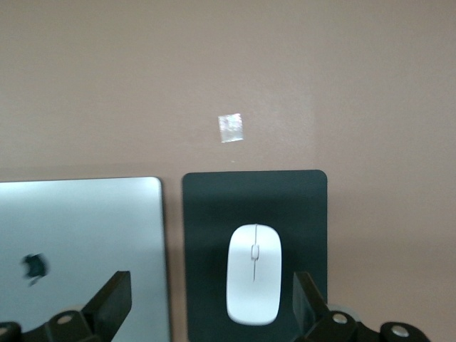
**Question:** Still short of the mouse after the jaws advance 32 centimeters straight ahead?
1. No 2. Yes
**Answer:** 1

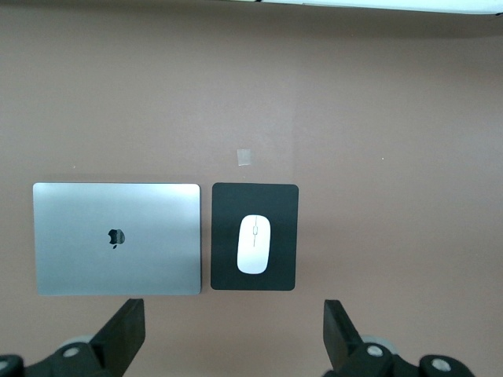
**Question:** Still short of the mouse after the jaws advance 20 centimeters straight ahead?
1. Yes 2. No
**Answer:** 1

